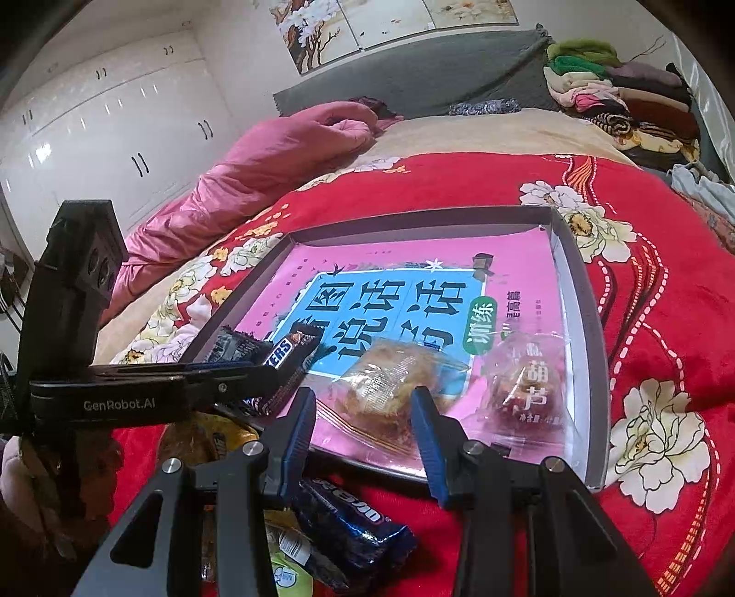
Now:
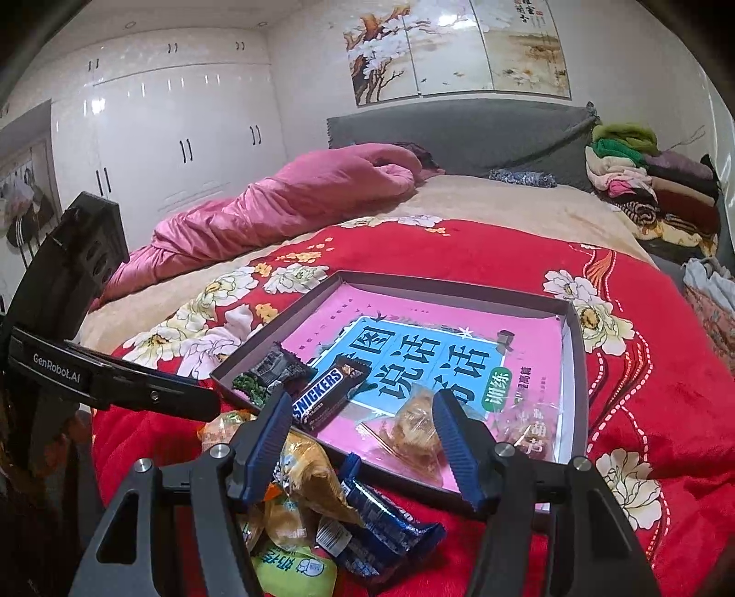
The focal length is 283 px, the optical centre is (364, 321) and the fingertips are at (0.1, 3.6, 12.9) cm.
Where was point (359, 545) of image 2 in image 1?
[319, 553]
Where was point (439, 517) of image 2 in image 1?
[416, 508]
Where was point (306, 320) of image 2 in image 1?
[261, 293]
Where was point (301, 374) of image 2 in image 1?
[255, 352]
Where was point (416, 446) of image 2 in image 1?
[374, 414]
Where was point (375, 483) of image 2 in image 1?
[332, 473]
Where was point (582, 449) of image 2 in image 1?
[603, 389]
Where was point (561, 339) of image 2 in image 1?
[551, 251]
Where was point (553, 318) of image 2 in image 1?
[536, 229]
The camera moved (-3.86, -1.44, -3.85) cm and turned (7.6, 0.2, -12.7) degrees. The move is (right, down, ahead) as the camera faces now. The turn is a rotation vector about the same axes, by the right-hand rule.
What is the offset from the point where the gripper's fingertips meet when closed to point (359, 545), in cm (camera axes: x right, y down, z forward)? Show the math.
Match in image 1: (319, 553)
Lens distortion: too large to triangulate
Depth by eye ≈ 11.3 cm
Right of the camera ≈ -0.2 cm
Down from the camera ≈ 11.7 cm
Offset = (right, down, depth) - fingertips = (-0.2, 11.7, 11.3) - (0.1, 3.6, 12.9) = (-0.3, 8.1, -1.6) cm
Would closing now pinch that exact spot? no
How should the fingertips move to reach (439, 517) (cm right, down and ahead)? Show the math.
Match in image 1: (416, 508)
Lens distortion: too large to triangulate
Depth by eye ≈ 12.7 cm
Right of the camera ≈ 4.2 cm
Down from the camera ≈ 11.0 cm
Offset = (right, down, depth) - fingertips = (4.2, 11.0, 12.7) - (0.1, 3.6, 12.9) = (4.1, 7.4, -0.2) cm
Would closing now pinch that exact spot? no
